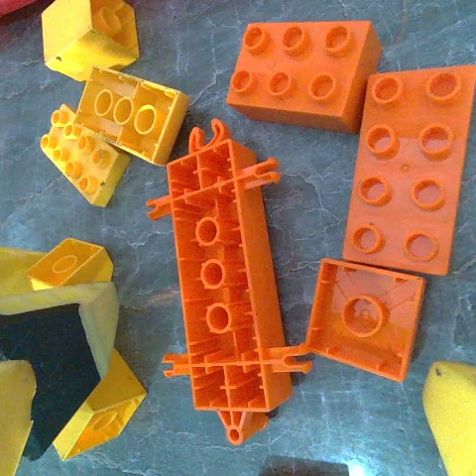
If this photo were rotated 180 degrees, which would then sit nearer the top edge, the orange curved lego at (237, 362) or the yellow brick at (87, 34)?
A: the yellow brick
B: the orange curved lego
B

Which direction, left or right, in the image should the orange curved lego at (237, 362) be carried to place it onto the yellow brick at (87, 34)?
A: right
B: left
B

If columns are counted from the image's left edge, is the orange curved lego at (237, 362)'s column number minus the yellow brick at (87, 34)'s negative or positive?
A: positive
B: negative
A

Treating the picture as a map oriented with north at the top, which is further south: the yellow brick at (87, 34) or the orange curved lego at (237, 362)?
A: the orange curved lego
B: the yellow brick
A

